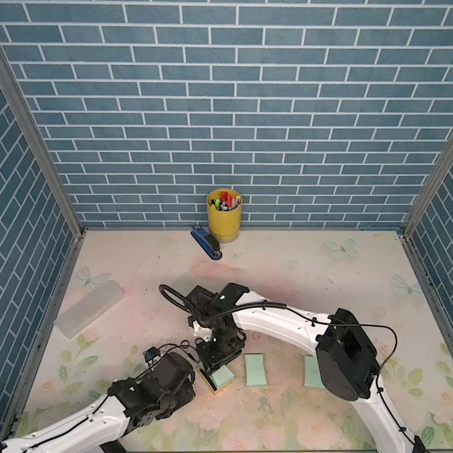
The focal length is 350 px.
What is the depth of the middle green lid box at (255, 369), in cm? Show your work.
Physical size: about 8.6 cm
Edge pixels: (255, 352), (255, 386)
Size in the image = 386 - 352 = 34 px
Distance = focal length * physical size / size in the image = 350 * 8.6 / 34 = 88.5 cm
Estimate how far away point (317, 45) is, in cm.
81.4
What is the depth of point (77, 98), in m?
0.911
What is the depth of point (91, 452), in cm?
62.5
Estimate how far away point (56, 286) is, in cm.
113.6
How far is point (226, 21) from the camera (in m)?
0.779
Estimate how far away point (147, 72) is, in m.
0.860
